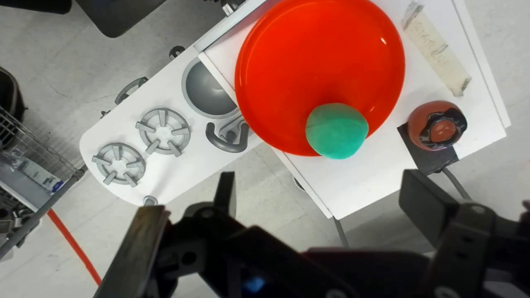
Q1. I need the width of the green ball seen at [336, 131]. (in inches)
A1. 2.6 inches.

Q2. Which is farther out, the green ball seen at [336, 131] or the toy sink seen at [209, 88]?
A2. The toy sink.

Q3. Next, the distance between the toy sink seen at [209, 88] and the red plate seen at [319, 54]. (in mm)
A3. 490 millimetres.

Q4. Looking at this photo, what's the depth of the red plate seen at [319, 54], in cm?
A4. 33.0 centimetres.

